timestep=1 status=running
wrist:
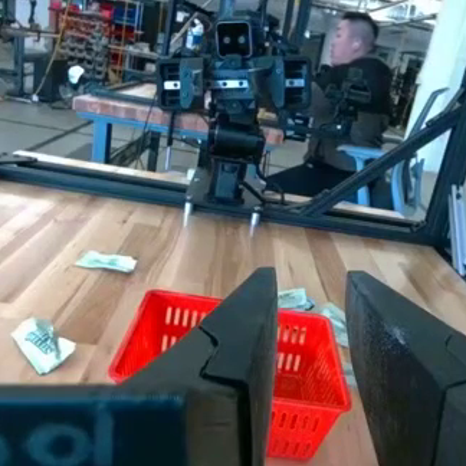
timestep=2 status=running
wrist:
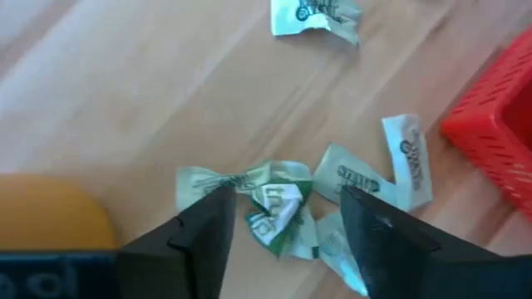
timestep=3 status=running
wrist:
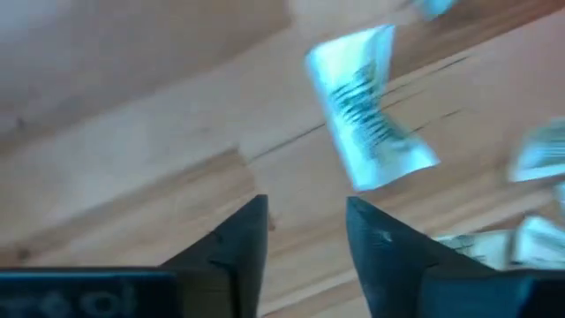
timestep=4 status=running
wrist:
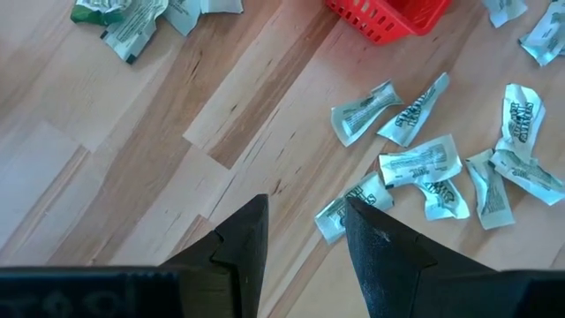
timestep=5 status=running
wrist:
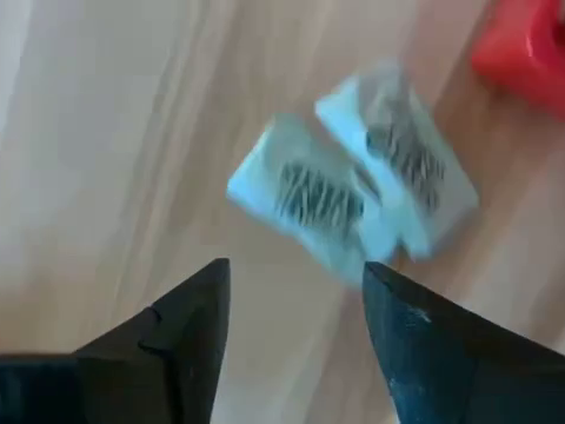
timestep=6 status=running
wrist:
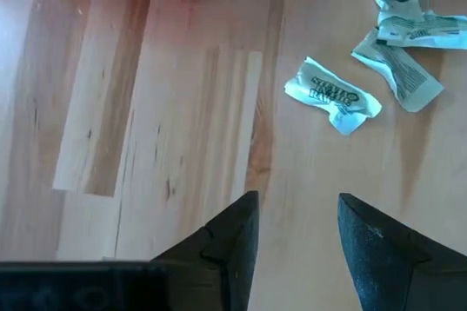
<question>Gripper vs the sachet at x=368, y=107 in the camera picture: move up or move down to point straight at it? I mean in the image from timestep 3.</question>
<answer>up</answer>
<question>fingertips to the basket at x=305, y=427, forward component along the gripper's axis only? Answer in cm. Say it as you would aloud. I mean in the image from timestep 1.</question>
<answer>fourteen centimetres</answer>
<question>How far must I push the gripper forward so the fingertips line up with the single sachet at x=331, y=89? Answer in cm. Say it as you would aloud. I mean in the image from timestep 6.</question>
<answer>nine centimetres</answer>
